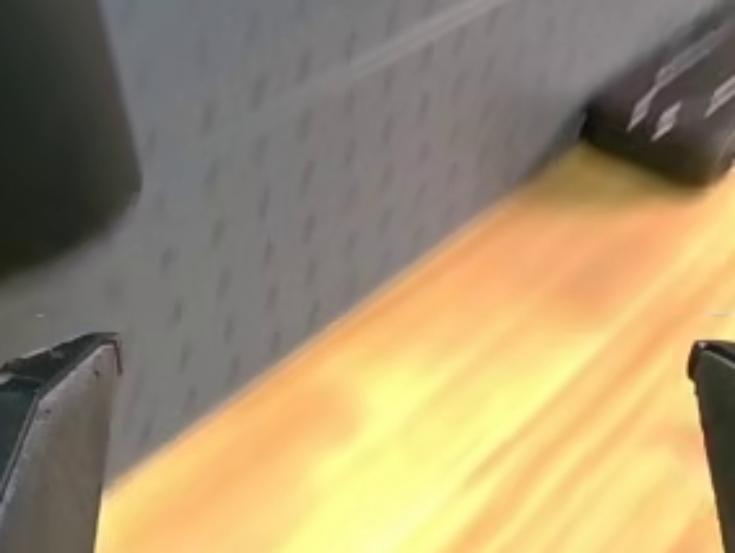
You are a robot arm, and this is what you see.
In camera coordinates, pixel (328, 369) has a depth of 454 millimeters.
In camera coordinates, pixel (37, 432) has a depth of 97 millimeters.
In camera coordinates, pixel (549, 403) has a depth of 436 millimeters.
